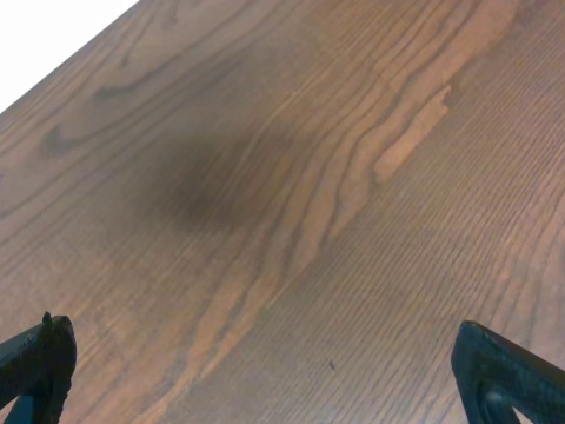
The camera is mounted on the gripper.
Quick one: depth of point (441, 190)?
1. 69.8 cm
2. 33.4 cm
2
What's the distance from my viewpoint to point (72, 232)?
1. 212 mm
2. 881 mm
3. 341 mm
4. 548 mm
3
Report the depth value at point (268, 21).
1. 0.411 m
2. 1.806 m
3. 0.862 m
1
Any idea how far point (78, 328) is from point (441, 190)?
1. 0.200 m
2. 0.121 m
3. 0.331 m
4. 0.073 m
3
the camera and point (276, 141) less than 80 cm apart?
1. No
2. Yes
2
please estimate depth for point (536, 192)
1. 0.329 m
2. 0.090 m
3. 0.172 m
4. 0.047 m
1
